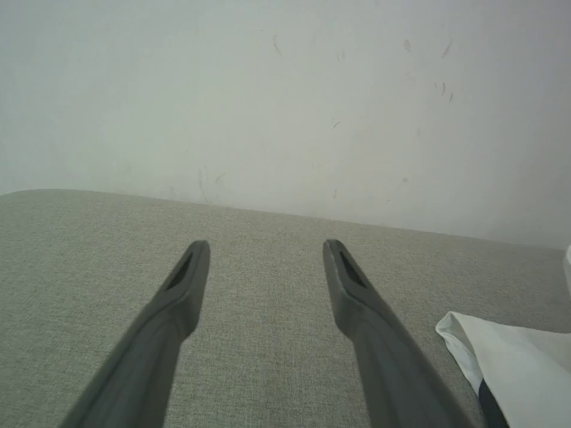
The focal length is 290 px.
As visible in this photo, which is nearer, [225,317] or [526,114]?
[225,317]

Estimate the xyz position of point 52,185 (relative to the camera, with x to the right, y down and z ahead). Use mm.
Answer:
(-477, -58, 571)

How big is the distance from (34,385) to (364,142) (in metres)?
0.523

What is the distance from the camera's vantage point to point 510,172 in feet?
1.819

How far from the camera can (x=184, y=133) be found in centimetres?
52.0

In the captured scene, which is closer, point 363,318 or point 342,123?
point 363,318

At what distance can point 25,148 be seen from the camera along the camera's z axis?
52.9 cm

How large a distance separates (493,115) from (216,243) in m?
0.511

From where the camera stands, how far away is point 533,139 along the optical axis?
0.521 m

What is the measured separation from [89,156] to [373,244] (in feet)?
1.758

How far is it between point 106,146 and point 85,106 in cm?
7.7

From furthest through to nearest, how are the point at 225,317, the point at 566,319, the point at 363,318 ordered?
the point at 566,319
the point at 225,317
the point at 363,318

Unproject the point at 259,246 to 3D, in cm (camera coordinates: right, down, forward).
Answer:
(-3.2, 3.9, 35.1)

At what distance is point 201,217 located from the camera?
402 millimetres

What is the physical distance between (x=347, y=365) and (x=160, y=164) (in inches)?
19.02

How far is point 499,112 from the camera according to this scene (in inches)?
19.58

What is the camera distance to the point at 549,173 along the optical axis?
554 millimetres

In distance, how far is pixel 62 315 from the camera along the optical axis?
0.237m

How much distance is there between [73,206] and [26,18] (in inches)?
12.61

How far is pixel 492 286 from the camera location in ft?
1.099

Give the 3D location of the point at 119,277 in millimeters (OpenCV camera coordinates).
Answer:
(-162, 63, 280)

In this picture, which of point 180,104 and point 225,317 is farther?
point 180,104

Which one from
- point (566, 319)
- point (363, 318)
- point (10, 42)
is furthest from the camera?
point (10, 42)
